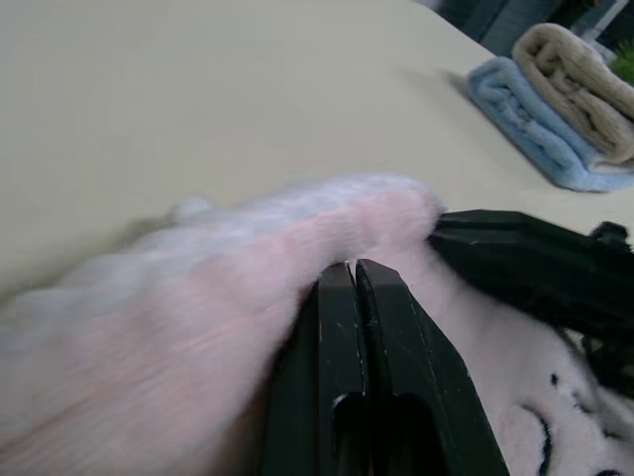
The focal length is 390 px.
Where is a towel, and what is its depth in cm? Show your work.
Position in the image: (502, 93)
Opposite edges: (477, 68), (605, 191)
Size in the image = √((605 − 477)² + (191 − 68)²) = 178 px
Actual size ≈ 16.5 cm
Depth = focal length × actual size / size in the image = 390 × 16.5 / 178 = 36.2 cm
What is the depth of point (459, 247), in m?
0.130
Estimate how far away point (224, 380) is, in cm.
6.3
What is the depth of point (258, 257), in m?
0.074
